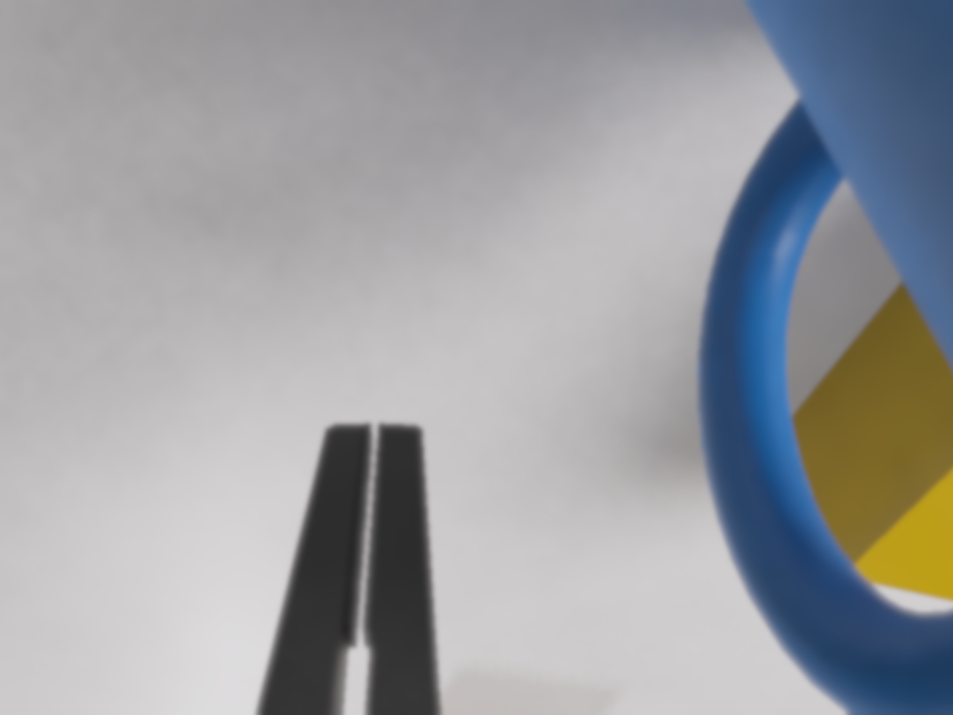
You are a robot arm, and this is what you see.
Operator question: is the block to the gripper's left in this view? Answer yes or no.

No.

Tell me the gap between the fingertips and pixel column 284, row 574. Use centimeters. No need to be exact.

9 cm.

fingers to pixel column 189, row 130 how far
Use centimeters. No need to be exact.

5 cm.

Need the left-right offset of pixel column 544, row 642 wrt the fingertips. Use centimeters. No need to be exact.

3 cm right.

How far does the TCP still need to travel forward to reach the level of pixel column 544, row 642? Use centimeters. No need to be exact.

3 cm.

